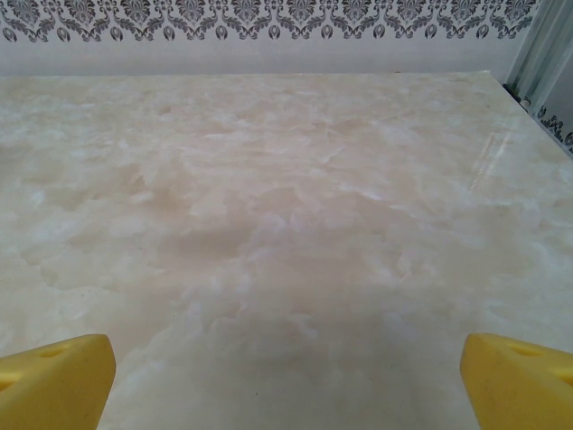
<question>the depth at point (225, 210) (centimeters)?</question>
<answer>about 26.1 cm</answer>
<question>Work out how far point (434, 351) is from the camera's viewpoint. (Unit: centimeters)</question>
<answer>about 18.7 cm</answer>
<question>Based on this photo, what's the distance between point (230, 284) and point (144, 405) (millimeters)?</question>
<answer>about 77 mm</answer>
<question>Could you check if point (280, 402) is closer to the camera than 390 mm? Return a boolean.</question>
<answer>true</answer>
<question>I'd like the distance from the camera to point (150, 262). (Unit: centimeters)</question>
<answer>about 22.9 cm</answer>
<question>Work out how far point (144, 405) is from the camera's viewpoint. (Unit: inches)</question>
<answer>about 6.6 in</answer>
